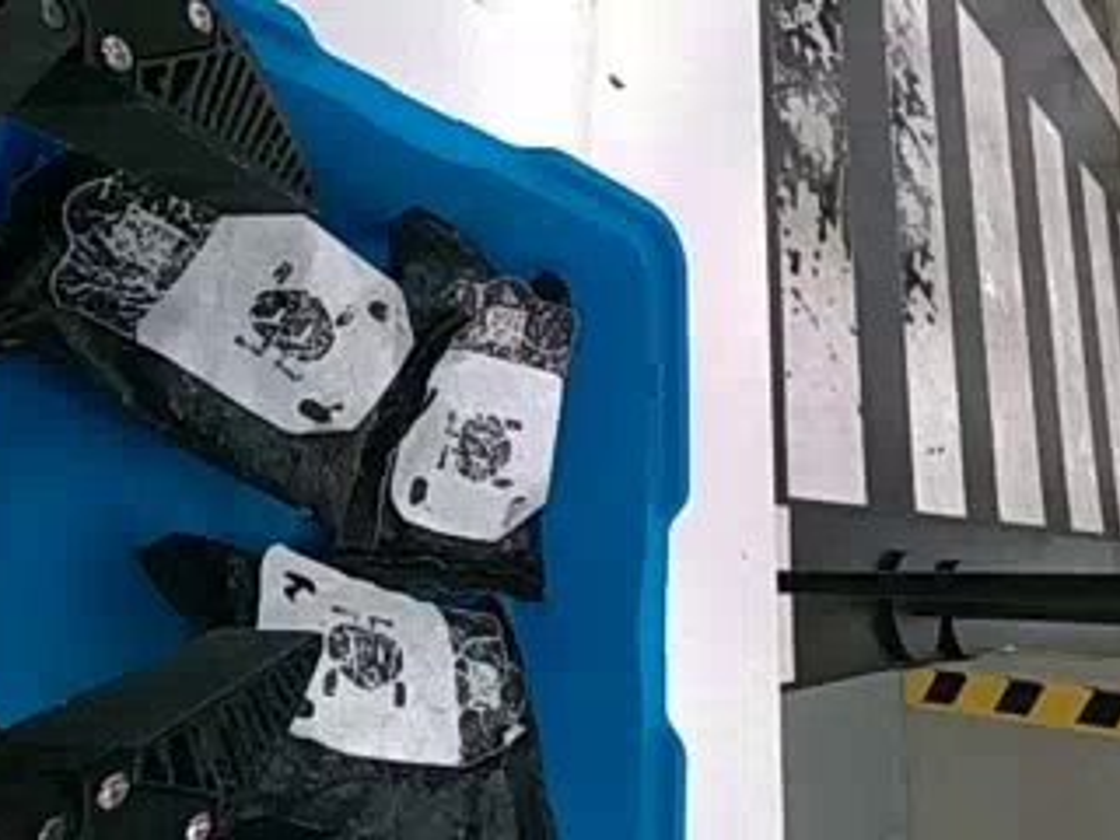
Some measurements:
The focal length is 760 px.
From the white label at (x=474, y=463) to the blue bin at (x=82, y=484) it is 12 cm.
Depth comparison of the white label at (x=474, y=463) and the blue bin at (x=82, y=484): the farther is the white label.
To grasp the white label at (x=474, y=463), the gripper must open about 5 cm.
